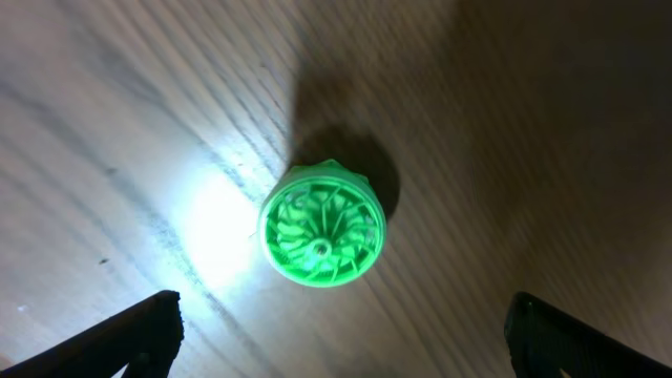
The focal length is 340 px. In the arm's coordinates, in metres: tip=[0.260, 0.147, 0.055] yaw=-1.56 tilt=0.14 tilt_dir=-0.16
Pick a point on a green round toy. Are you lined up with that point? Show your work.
Green round toy: pixel (322, 226)
Where the gripper would land: (333, 242)
Offset right in the picture: about -0.005 m
Offset up in the picture: about 0.006 m
Picture right, in the arm's axes = (cos(yaw), sin(yaw)) = (cos(-1.56), sin(-1.56)) = (0.011, -1.000)
Picture up, in the arm's axes = (-sin(yaw), cos(yaw)) = (1.000, 0.011)
Move = offset right * picture right + offset up * picture up = -0.005 * (0.011, -1.000) + 0.006 * (1.000, 0.011) = (0.006, 0.005) m
Goal = tip + move = (0.260, 0.147) + (0.006, 0.005) = (0.266, 0.152) m
Length of the move = sqrt(0.006^2 + 0.005^2) = 0.008 m
Lined up (within 0.02 m)? 0.008 < 0.02, so yes
